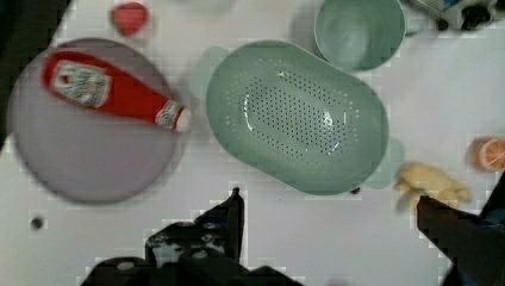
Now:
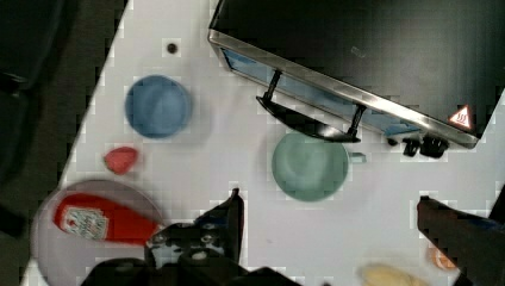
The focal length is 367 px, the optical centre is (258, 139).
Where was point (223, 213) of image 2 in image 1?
on the gripper
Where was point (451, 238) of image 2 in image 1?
on the gripper
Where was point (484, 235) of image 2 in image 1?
on the gripper
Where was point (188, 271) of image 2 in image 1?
on the gripper
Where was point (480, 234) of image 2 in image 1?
on the gripper
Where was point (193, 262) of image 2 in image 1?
on the gripper
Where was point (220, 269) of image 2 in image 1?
on the gripper
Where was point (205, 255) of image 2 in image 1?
on the gripper
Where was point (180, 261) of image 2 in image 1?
on the gripper
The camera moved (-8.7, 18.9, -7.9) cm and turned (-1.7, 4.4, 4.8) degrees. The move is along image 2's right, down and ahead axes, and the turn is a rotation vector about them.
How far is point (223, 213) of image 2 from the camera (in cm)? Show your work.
Same point in image 1: it moves with the camera, so can't triangulate
Depth by eye: about 13.3 cm
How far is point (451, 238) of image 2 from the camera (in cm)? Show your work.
Same point in image 1: it moves with the camera, so can't triangulate
Depth by eye: about 14.3 cm
